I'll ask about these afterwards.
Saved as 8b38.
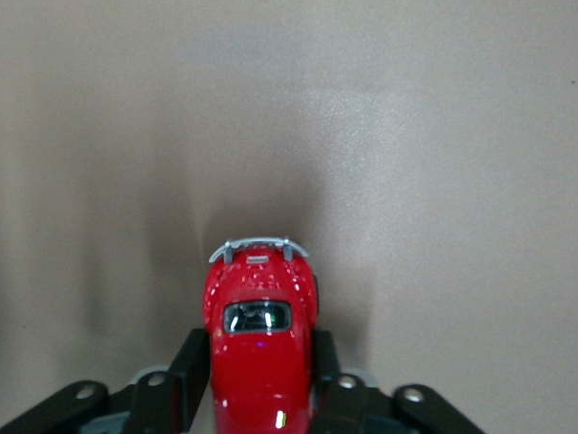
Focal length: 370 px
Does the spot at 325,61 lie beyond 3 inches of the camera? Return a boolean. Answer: True
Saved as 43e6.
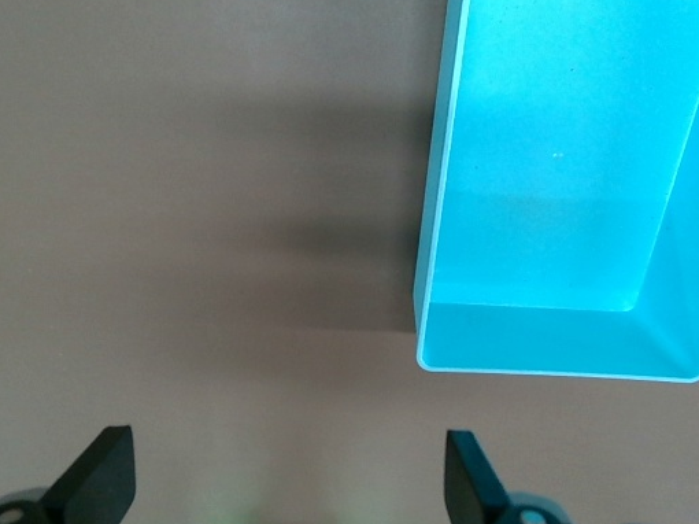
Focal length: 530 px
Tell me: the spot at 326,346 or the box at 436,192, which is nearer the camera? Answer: box at 436,192
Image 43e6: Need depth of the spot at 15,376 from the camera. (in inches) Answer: 21.7
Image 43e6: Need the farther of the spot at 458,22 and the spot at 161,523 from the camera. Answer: spot at 161,523
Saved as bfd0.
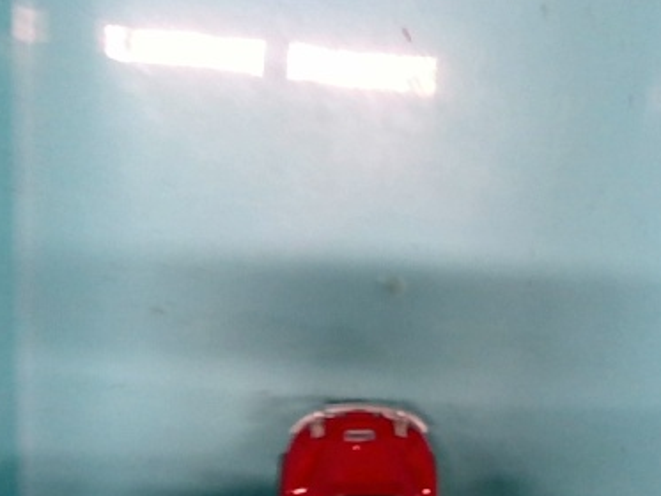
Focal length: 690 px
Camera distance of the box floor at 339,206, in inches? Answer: 8.1
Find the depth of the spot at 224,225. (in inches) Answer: 8.1
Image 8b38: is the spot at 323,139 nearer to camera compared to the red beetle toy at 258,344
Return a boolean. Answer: False
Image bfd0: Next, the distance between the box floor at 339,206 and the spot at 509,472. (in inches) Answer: 4.0
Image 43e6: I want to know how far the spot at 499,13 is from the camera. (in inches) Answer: 16.6
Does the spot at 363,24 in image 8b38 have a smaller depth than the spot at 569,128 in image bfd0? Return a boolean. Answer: True
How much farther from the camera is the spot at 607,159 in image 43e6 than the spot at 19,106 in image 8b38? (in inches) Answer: 12.7
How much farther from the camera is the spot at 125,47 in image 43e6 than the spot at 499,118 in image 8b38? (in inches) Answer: 10.6
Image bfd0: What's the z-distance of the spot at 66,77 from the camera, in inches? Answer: 7.9
